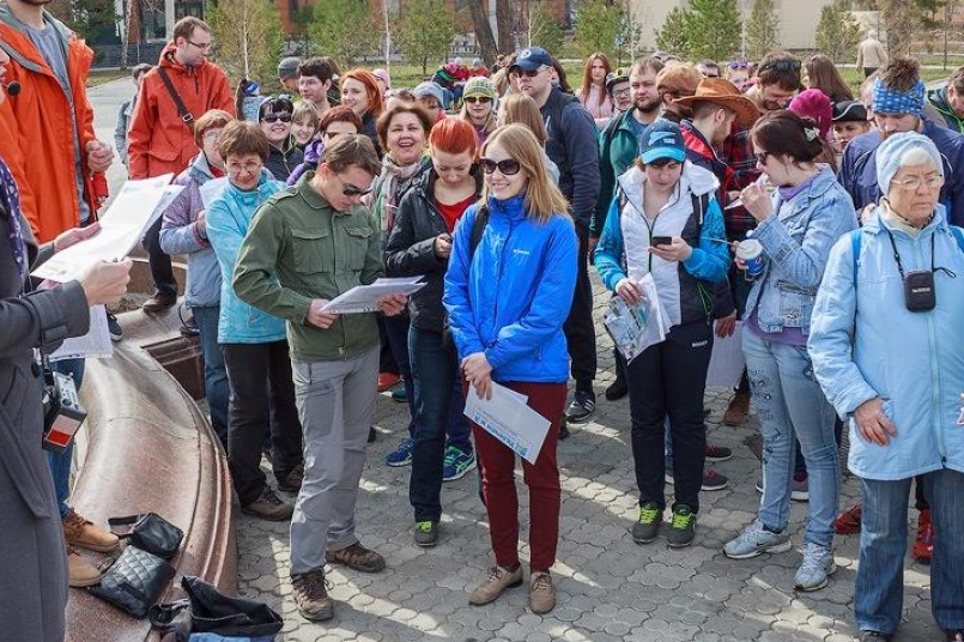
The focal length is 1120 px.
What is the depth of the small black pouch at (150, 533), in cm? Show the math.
Edges: (108, 518), (180, 548)
Real size ≈ 31.1 cm
Size in pixels = √((180 - 108)² + (548 - 518)²) = 78 px
Distance from the camera = focal length · real size / size in pixels = 1120 · 31.1 / 78 = 446.6 cm
